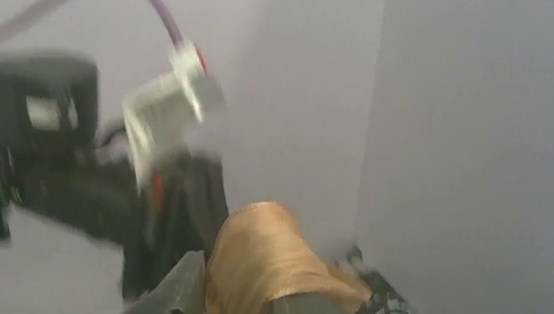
The spot at pixel (158, 260) or the spot at pixel (501, 5), which one's closer? Use a full sentence. Of the spot at pixel (158, 260) and the spot at pixel (501, 5), the one nearer the lens is the spot at pixel (158, 260).
depth from camera for the spot at pixel (73, 221)
Use centimeters. Use a full sentence. The scene depth at the spot at pixel (73, 221) is 32.3 cm.
Which is farther away in this picture, the spot at pixel (338, 110) or the spot at pixel (165, 68)? Use a full sentence. Between the spot at pixel (338, 110) and the spot at pixel (165, 68), the one lying at greater depth is the spot at pixel (338, 110).
Could you estimate how far the spot at pixel (146, 23) is from the camera (centimeters)? Use a full sentence. The photo places the spot at pixel (146, 23) at a depth of 66.5 cm.
